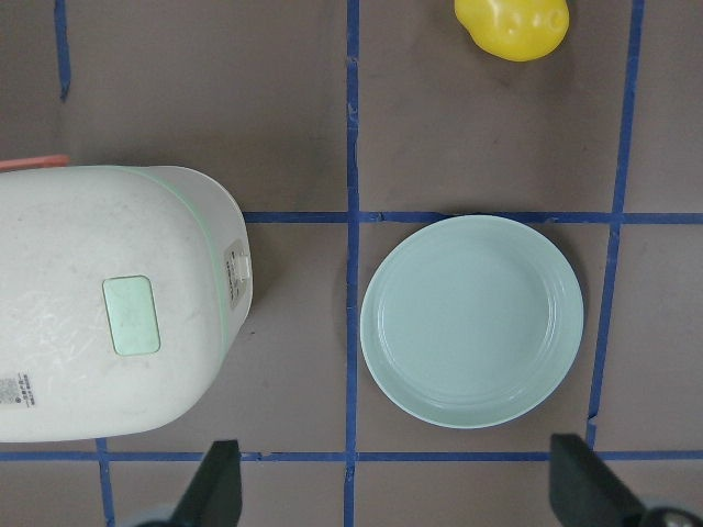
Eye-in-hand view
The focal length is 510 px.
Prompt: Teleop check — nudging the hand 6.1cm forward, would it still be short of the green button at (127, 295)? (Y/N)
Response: Y

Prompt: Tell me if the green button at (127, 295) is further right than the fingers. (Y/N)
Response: N

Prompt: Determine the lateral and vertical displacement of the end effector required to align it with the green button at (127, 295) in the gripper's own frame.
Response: 13.7cm to the left, then 3.0cm up

